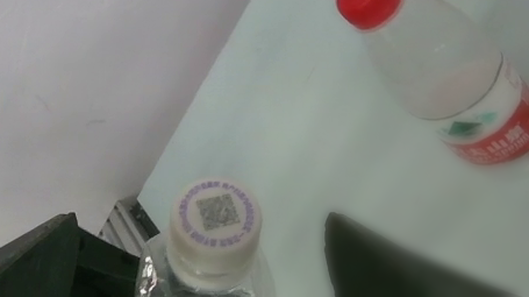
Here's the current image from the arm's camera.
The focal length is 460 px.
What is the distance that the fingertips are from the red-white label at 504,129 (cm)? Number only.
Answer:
25.3
